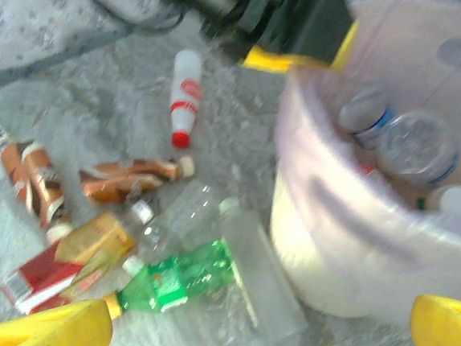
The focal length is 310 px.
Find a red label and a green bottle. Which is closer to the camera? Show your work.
Red label: at (189, 86), depth ≈ 56.5 cm
Green bottle: at (163, 285), depth ≈ 37.2 cm
Depths: 37.2 < 56.5
Answer: green bottle
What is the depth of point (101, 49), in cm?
67.2
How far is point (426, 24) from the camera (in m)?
0.312
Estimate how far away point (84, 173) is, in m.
0.436
